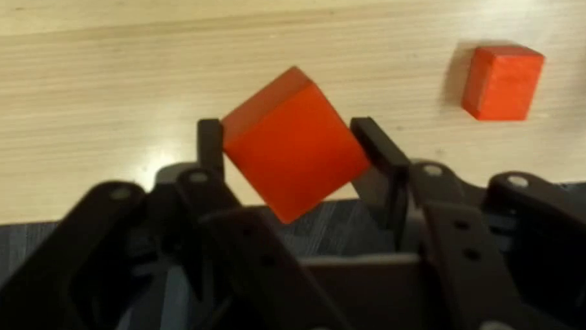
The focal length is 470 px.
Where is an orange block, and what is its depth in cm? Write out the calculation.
Position in the image: (290, 144)
Endpoints: (247, 178), (336, 112)
Size in pixels = sqrt((336 - 247)^2 + (178 - 112)^2) = 111 px
Physical size ≈ 3.4 cm
Depth = focal length * physical size / size in pixels = 470 * 3.4 / 111 = 14.4 cm
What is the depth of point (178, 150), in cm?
31.1
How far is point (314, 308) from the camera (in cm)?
7.3
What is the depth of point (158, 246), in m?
0.113
